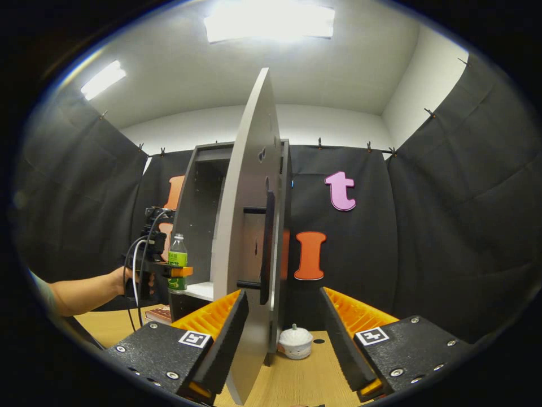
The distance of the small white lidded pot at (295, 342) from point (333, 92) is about 238.0cm.
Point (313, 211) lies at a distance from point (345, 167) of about 33.4cm.
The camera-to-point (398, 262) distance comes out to 67.3cm.
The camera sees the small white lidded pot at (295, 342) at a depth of 30.3cm.
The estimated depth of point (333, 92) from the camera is 165.6cm.
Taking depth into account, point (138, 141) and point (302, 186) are 211.5cm apart.
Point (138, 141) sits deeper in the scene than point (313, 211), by 84.5cm.
